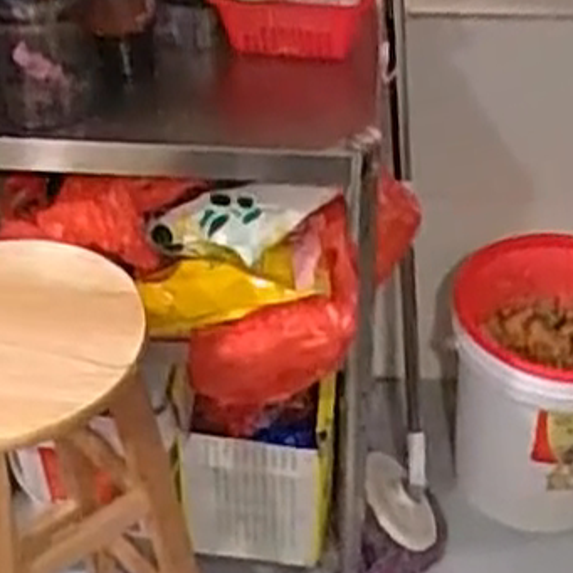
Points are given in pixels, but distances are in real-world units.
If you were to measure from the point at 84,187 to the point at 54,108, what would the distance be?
0.098m

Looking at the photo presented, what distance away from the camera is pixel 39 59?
1258 millimetres

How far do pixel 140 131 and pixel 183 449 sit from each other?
498 millimetres

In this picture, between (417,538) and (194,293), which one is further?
(417,538)

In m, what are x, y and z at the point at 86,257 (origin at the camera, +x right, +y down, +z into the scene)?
(-0.220, -0.031, 1.289)

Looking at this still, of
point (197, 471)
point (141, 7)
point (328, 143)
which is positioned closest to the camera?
point (328, 143)

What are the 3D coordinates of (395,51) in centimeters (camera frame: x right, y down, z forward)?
(14.1, -30.3, 150.3)

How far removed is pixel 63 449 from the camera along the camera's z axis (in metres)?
1.556

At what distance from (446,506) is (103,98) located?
0.928 meters

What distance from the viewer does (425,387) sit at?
2.207 m

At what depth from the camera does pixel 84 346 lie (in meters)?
1.158

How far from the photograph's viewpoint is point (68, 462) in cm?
158.5

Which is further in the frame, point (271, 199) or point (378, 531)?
point (378, 531)

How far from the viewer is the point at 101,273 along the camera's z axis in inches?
50.38

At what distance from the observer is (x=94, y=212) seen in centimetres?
138.4

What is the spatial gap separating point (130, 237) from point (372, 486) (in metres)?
0.616

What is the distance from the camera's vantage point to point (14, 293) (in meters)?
1.231

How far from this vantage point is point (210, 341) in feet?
4.579

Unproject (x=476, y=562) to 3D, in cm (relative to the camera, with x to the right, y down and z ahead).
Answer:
(29.1, 42.2, 178.3)

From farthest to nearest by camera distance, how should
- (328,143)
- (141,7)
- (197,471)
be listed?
1. (197,471)
2. (141,7)
3. (328,143)

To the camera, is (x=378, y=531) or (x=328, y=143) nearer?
(x=328, y=143)

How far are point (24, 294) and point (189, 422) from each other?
1.311ft

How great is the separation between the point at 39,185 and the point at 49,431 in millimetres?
434
